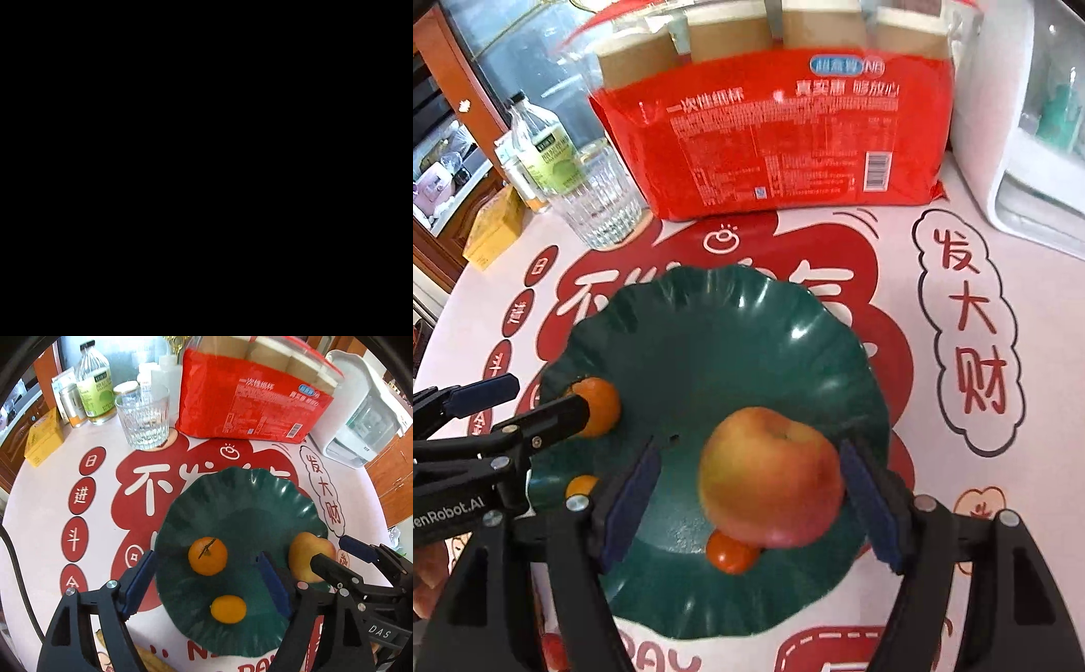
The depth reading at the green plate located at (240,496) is 203 millimeters.
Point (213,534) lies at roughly 185 millimeters from the camera.
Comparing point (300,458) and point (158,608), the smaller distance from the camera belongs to point (158,608).
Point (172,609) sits 133 millimeters from the camera.
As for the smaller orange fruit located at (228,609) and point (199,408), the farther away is point (199,408).
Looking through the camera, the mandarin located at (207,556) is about 147 millimeters away.
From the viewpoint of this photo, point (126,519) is 186 millimeters away.
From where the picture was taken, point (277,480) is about 211 millimeters away.
